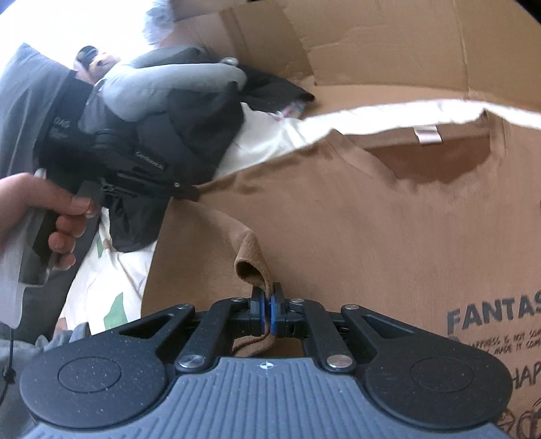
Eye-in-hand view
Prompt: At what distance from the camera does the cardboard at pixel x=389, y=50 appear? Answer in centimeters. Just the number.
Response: 29.9

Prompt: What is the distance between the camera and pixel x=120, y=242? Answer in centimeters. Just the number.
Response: 32.8

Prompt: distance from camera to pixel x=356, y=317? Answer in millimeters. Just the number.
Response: 79

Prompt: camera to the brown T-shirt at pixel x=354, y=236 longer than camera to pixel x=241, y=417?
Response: yes

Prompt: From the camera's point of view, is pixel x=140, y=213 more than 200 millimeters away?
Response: yes

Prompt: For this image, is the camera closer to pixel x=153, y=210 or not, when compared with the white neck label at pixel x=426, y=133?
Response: no

